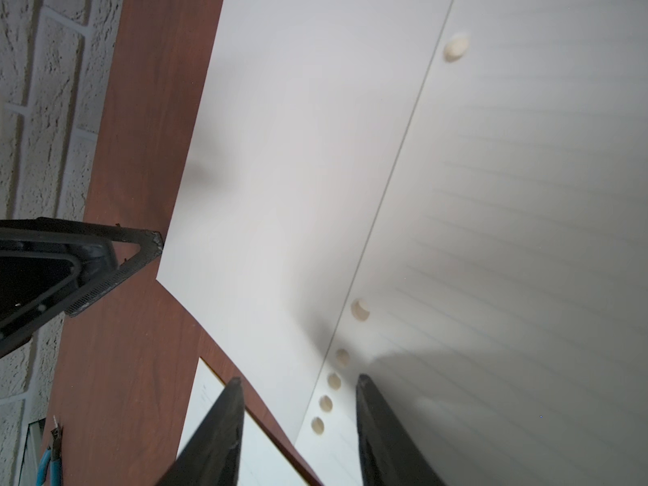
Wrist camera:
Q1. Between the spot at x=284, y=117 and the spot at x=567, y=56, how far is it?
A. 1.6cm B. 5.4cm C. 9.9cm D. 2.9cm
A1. C

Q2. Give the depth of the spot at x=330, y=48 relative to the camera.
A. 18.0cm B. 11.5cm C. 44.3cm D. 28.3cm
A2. B

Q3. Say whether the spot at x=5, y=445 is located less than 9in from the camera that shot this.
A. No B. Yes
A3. A

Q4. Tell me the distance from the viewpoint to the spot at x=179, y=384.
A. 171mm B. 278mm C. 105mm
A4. A

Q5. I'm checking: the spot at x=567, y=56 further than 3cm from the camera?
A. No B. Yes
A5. B

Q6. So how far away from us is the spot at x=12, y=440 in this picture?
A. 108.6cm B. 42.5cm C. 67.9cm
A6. B

